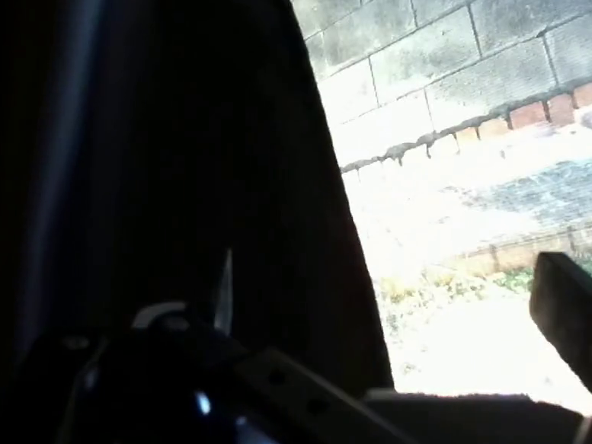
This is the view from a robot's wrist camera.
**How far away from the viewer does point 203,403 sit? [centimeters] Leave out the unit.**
9.9

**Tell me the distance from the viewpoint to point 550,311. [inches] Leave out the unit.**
6.0

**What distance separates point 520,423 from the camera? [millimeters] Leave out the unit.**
92

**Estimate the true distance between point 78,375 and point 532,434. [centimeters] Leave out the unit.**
7.6

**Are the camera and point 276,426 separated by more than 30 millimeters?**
yes

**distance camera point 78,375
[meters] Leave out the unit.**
0.097

